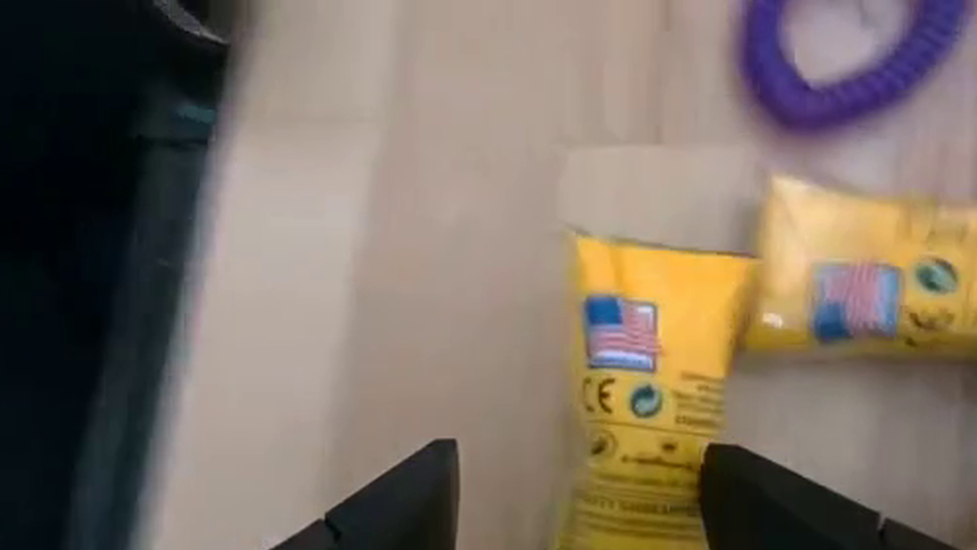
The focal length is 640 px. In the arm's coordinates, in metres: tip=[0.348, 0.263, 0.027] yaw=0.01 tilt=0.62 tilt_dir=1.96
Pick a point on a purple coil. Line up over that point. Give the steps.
Purple coil: pixel (807, 108)
Going straight down, the gripper lands at: (578, 463)
Error right in the picture ≈ 0.047 m
Error up in the picture ≈ 0.076 m
Picture right, in the arm's axes = (cos(yaw), sin(yaw)) = (cos(0.01), sin(0.01)) = (1.000, 0.010)
Picture up, in the arm's axes = (-sin(yaw), cos(yaw)) = (-0.010, 1.000)
Move = error right · picture right + error up · picture up = 0.047 · (1.000, 0.010) + 0.076 · (-0.010, 1.000) = (0.046, 0.076) m
Target = tip + move = (0.348, 0.263) + (0.046, 0.076) = (0.394, 0.339) m
Length of the move = √(0.046² + 0.076²) = 0.089 m
Lined up before moving (within 0.02 m)? 0.089 ≥ 0.02, so no
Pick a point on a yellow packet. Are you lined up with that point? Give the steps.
Yellow packet: pixel (893, 275)
Going straight down, the gripper lands at: (578, 463)
Error right in the picture ≈ 0.054 m
Error up in the picture ≈ 0.031 m
Picture right, in the arm's axes = (cos(yaw), sin(yaw)) = (cos(0.01), sin(0.01)) = (1.000, 0.010)
Picture up, in the arm's axes = (-sin(yaw), cos(yaw)) = (-0.010, 1.000)
Move = error right · picture right + error up · picture up = 0.054 · (1.000, 0.010) + 0.031 · (-0.010, 1.000) = (0.054, 0.032) m
Target = tip + move = (0.348, 0.263) + (0.054, 0.032) = (0.402, 0.295) m
Length of the move = √(0.054² + 0.032²) = 0.063 m
Lined up (within 0.02 m)? 0.063 ≥ 0.02, so no
